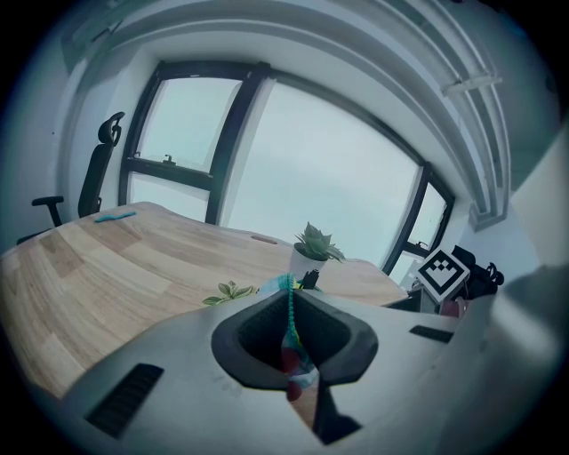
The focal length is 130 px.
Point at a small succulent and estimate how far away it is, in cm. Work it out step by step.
Position in the image: (315, 245)
Edge pixels: (299, 235), (342, 259)
Size in the image = √((342 - 299)² + (259 - 235)²) = 49 px
True size ≈ 14.0 cm
Depth = focal length × true size / size in the image = 130 × 14.0 / 49 = 37.1 cm
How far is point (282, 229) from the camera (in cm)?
99.5
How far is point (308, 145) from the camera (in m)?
0.843
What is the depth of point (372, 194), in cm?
99.6
